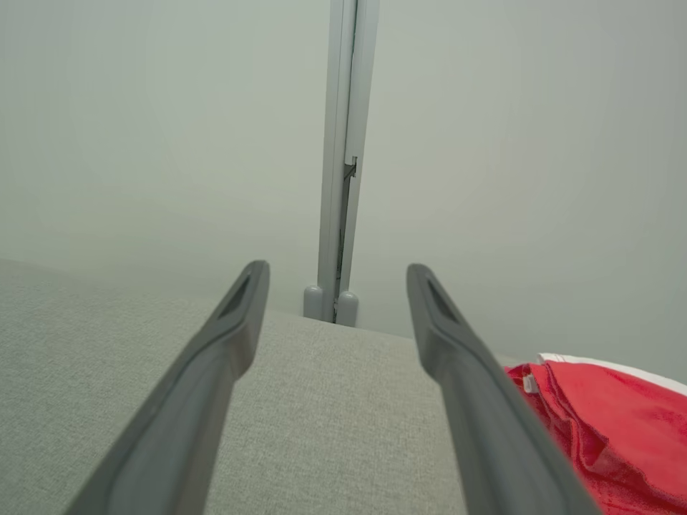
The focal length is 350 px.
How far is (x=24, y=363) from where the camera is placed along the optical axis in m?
0.293

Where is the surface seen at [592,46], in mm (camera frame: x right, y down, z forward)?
(321, -272, 438)

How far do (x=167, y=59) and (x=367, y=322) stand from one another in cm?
58.6

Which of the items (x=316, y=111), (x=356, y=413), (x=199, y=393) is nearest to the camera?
(x=199, y=393)

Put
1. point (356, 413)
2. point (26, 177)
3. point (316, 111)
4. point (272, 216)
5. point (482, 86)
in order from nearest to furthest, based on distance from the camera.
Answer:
point (356, 413)
point (482, 86)
point (316, 111)
point (272, 216)
point (26, 177)

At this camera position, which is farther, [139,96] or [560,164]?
[139,96]

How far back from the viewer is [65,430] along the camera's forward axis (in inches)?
9.51

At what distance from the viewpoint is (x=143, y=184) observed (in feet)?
2.244

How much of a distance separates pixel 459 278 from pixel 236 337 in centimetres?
58.1

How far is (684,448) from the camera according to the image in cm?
19.8

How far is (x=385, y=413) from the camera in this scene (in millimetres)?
286

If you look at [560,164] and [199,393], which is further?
[560,164]

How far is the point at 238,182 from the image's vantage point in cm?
63.4

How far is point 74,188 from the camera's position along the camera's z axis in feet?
2.394

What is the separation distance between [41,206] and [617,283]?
3.799 feet

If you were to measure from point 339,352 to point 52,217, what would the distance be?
2.648 feet

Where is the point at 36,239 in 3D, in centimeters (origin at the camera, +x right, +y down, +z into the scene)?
(-74.3, -4.4, 82.4)

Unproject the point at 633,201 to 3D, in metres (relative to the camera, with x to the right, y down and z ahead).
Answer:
(0.424, -0.082, 0.501)

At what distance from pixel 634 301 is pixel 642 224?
0.437 ft

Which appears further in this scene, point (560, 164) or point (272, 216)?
point (272, 216)

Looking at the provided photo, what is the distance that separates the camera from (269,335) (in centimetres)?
37.1

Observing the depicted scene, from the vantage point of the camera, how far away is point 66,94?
64.1cm

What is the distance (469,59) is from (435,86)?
5.4 cm
